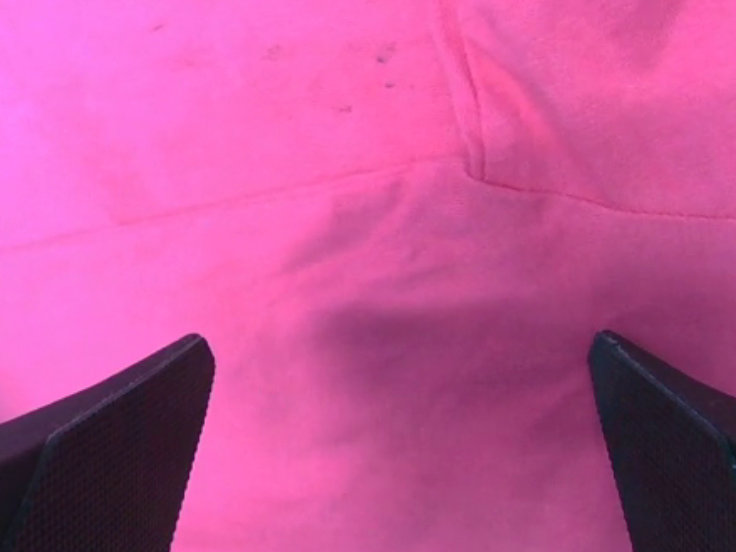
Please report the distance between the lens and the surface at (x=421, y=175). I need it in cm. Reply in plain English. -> About 16cm.
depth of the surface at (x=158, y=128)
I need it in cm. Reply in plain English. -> Somewhere near 19cm.
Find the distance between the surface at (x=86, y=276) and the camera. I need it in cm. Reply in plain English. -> 22cm, roughly.
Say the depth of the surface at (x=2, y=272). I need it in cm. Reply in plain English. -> 23cm or so.
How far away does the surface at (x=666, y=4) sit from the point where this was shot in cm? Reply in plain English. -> It's 12cm away.
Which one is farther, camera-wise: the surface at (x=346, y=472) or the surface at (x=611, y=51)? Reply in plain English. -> The more distant is the surface at (x=346, y=472).
